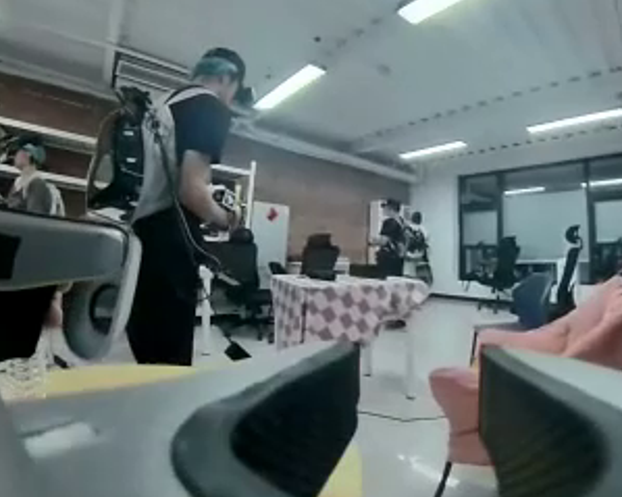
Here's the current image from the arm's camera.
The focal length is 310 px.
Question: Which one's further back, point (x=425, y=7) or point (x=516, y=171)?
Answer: point (x=516, y=171)

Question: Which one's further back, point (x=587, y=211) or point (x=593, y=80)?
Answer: point (x=587, y=211)

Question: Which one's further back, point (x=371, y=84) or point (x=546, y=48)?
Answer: point (x=371, y=84)

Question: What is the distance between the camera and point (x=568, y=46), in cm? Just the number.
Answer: 176

